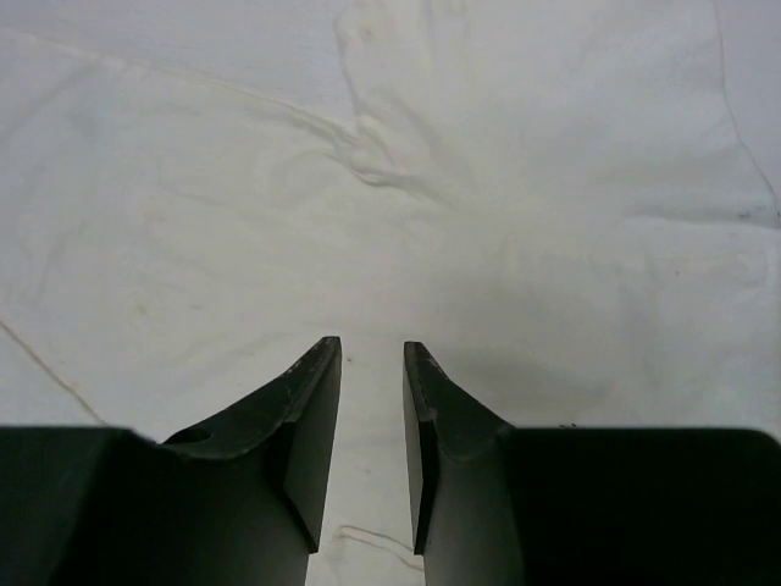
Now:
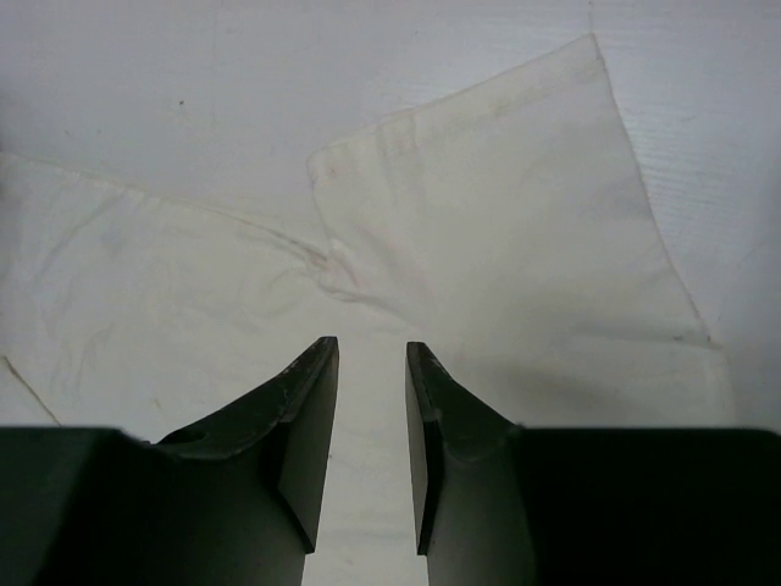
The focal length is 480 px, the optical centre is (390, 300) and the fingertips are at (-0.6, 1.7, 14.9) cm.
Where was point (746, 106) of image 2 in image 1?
out of view
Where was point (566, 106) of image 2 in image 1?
out of view
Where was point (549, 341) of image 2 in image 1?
[604, 226]
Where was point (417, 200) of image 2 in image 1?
[465, 69]
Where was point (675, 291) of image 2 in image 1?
[744, 165]
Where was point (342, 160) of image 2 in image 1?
[378, 20]
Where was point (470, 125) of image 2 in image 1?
out of view
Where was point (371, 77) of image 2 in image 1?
out of view
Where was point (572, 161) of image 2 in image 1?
[644, 25]
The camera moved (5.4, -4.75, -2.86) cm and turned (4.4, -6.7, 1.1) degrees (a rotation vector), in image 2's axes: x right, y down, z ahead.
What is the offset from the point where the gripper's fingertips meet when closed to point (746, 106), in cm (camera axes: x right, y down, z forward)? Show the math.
In image 1: out of view, so can't triangulate
Depth by eye: about 22.9 cm
Right of the camera: about 17.2 cm
Down from the camera: about -9.4 cm
Offset = (right, down, depth) - fingertips = (17.2, -9.4, 22.9) - (-0.6, 1.7, 14.9) = (17.8, -11.1, 8.0) cm
Between the fingers? no
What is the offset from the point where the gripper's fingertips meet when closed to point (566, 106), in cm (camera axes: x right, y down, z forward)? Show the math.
In image 1: out of view, so can't triangulate
Depth by eye: about 25.8 cm
Right of the camera: about 9.6 cm
Down from the camera: about -10.5 cm
Offset = (right, down, depth) - fingertips = (9.6, -10.5, 25.8) - (-0.6, 1.7, 14.9) = (10.2, -12.2, 10.9) cm
Between the fingers? no
